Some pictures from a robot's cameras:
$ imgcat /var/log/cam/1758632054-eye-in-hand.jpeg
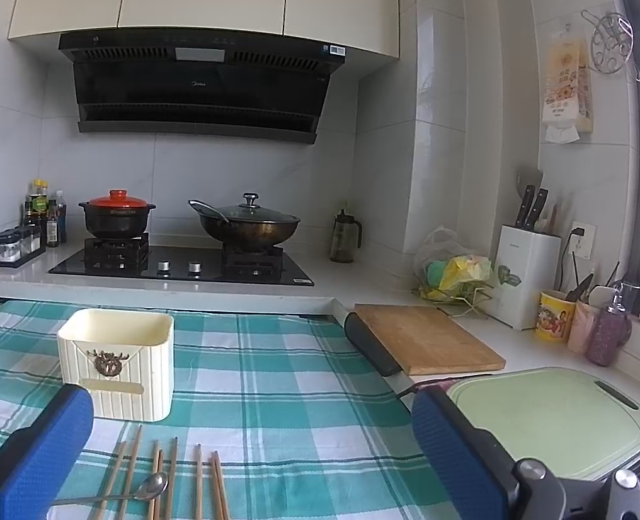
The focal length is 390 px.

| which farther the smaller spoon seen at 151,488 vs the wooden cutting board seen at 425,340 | The wooden cutting board. |
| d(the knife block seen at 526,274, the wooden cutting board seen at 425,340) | 14.9 in. |
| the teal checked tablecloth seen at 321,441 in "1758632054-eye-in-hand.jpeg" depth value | 20.0 in. |
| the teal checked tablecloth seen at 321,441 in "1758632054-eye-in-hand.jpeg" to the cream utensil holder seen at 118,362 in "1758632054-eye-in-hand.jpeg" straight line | 11.9 in. |
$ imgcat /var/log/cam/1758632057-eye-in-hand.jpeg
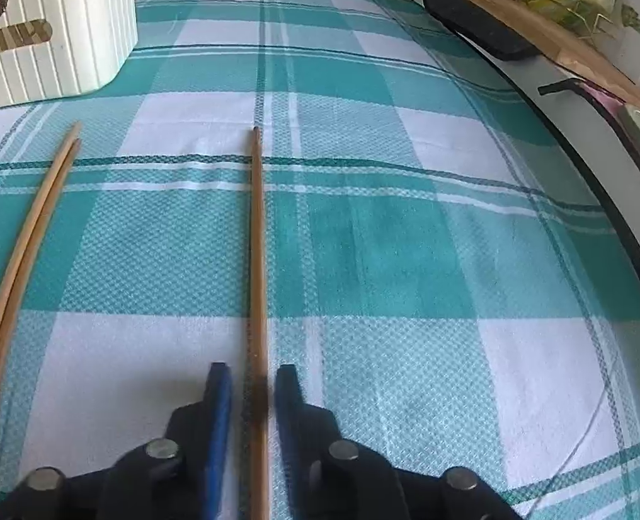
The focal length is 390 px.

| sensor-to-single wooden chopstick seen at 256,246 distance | 6.4 in. |
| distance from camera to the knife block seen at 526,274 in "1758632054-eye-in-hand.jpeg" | 34.7 in. |
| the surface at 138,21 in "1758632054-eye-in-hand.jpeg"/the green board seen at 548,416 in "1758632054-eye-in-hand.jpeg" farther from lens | The surface at 138,21 in "1758632054-eye-in-hand.jpeg". |
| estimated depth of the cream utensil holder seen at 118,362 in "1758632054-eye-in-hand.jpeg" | 17.5 in. |
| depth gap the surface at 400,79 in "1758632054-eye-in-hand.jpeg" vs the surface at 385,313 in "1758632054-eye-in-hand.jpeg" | 10.8 in. |
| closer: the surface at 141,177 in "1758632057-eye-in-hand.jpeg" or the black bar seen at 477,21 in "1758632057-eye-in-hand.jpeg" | The surface at 141,177 in "1758632057-eye-in-hand.jpeg". |
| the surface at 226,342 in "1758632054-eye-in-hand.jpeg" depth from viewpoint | 30.9 in. |
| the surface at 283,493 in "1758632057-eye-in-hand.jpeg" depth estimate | 4.2 in. |
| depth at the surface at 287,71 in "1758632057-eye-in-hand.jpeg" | 10.9 in. |
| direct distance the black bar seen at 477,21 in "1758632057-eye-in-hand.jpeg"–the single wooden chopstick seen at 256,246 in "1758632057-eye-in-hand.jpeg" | 16.3 in. |
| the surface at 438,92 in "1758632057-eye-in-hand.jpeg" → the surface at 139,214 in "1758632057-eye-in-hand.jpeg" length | 10.4 in. |
